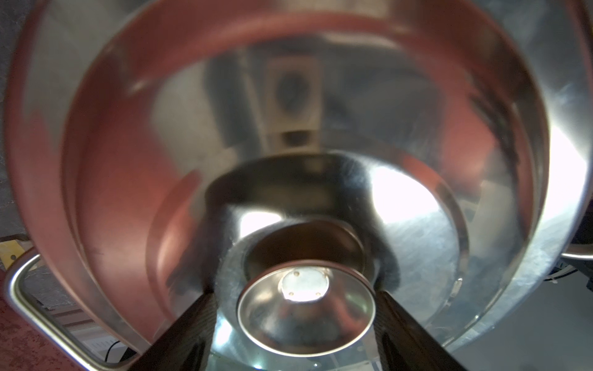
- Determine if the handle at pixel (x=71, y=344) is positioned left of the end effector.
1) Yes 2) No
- 1
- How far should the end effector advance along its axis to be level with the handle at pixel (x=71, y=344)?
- 9 millimetres.
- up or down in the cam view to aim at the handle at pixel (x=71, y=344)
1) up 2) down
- 2
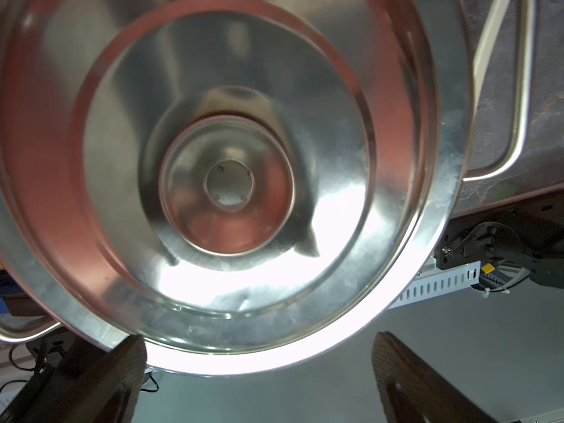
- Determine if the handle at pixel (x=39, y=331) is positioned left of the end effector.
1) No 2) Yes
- 2
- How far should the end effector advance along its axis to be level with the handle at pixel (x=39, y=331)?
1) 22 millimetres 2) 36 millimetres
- 2
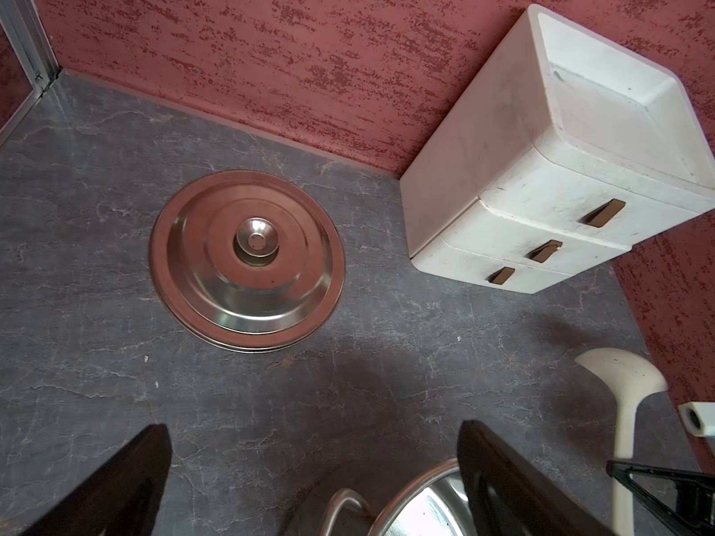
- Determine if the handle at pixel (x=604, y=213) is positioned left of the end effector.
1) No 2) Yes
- 1
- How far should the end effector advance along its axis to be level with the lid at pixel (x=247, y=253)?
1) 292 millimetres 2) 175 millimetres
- 1
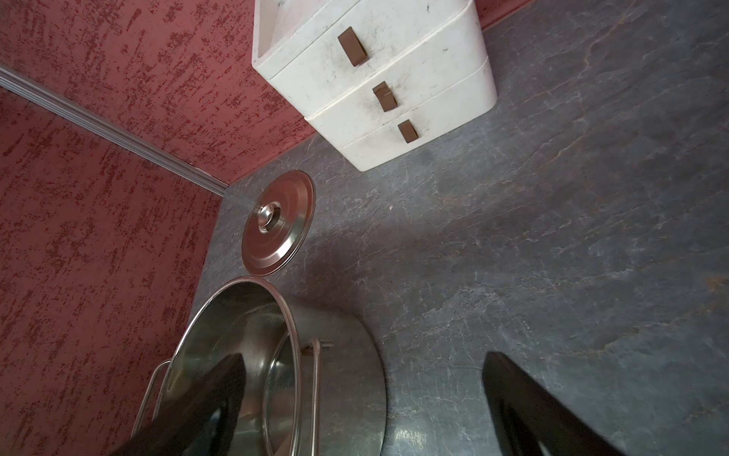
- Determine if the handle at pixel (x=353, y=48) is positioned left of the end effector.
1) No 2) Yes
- 2
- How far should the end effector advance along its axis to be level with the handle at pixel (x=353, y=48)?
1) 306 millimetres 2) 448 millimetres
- 1
